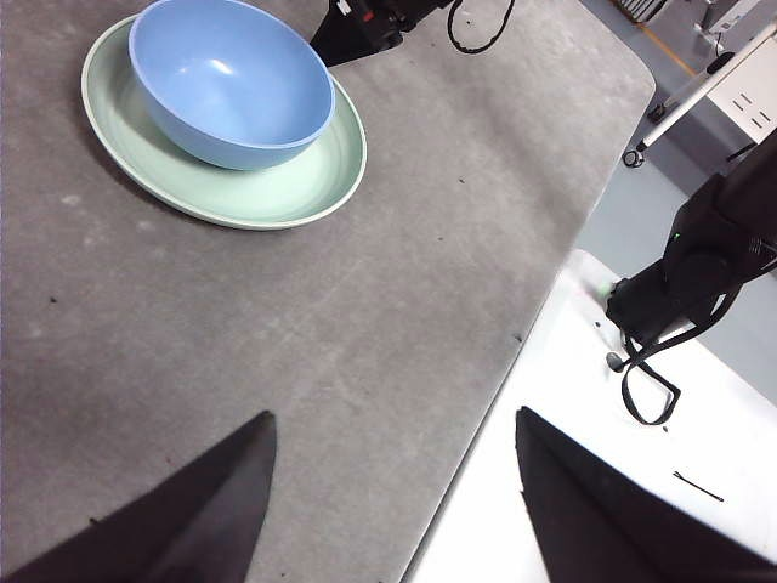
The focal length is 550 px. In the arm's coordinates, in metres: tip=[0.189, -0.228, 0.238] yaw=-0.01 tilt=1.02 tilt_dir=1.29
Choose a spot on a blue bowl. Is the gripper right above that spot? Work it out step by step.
Blue bowl: at (236, 85)
Where the gripper would land: (238, 571)
Gap right in the picture ≈ -0.059 m
Gap up in the picture ≈ 0.334 m
Picture right, in the arm's axes = (cos(yaw), sin(yaw)) = (cos(-0.01), sin(-0.01)) = (1.000, -0.010)
Picture up, in the arm's axes = (-sin(yaw), cos(yaw)) = (0.010, 1.000)
Move = gap right · picture right + gap up · picture up = -0.059 · (1.000, -0.010) + 0.334 · (0.010, 1.000) = (-0.056, 0.335) m
Goal = tip + move = (0.189, -0.228) + (-0.056, 0.335) = (0.133, 0.107) m
Distance to move = √((-0.056)² + 0.335²) = 0.340 m
Lined up (within 0.02 m)? 0.340 ≥ 0.02, so no
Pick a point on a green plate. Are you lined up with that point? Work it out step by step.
Green plate: at (295, 193)
Where the gripper would land: (238, 571)
Gap right in the picture ≈ -0.001 m
Gap up in the picture ≈ 0.254 m
Picture right, in the arm's axes = (cos(yaw), sin(yaw)) = (cos(-0.01), sin(-0.01)) = (1.000, -0.010)
Picture up, in the arm's axes = (-sin(yaw), cos(yaw)) = (0.010, 1.000)
Move = gap right · picture right + gap up · picture up = -0.001 · (1.000, -0.010) + 0.254 · (0.010, 1.000) = (0.002, 0.254) m
Goal = tip + move = (0.189, -0.228) + (0.002, 0.254) = (0.191, 0.026) m
Distance to move = √(0.002² + 0.254²) = 0.254 m
Lined up (within 0.02 m)? 0.254 ≥ 0.02, so no
